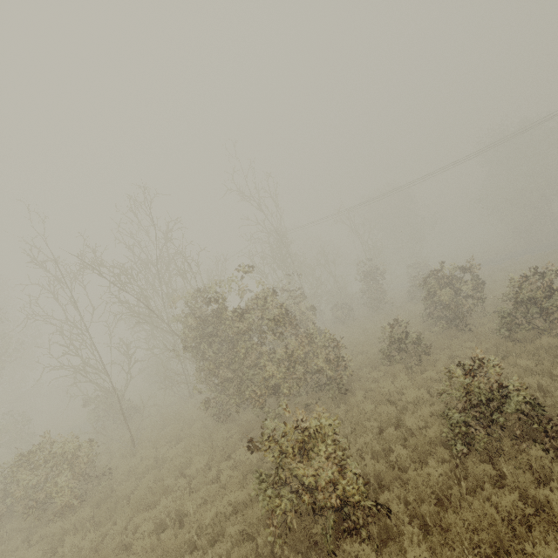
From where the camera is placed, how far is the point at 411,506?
554 centimetres

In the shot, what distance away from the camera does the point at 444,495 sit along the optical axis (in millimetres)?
5914

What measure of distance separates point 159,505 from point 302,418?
545 cm

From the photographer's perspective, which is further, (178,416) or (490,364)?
(178,416)

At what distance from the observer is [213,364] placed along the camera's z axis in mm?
12039

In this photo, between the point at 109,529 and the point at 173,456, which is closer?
the point at 109,529

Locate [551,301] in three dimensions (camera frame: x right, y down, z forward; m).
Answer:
(9.64, 0.79, 9.88)

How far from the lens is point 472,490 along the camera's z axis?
5785 mm

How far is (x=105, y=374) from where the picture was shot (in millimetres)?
13266

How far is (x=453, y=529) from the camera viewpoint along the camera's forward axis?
4621 mm

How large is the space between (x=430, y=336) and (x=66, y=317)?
17692 millimetres

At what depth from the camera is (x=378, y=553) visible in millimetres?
5027

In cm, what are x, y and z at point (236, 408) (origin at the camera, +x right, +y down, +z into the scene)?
(-170, 520, 1120)

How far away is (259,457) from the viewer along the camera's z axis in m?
9.21

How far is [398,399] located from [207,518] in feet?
22.8

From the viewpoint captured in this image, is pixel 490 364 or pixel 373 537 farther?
pixel 490 364

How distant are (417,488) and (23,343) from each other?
27580 millimetres

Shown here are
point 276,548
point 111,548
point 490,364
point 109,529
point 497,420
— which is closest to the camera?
point 276,548

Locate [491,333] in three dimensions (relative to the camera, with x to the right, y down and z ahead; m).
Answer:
(9.87, 2.53, 12.98)

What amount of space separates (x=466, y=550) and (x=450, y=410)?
311 centimetres

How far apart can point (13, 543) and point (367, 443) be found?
11446 millimetres

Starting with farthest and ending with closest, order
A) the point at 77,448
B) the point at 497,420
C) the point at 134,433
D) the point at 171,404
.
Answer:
1. the point at 171,404
2. the point at 134,433
3. the point at 77,448
4. the point at 497,420

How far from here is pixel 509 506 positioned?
4.66m
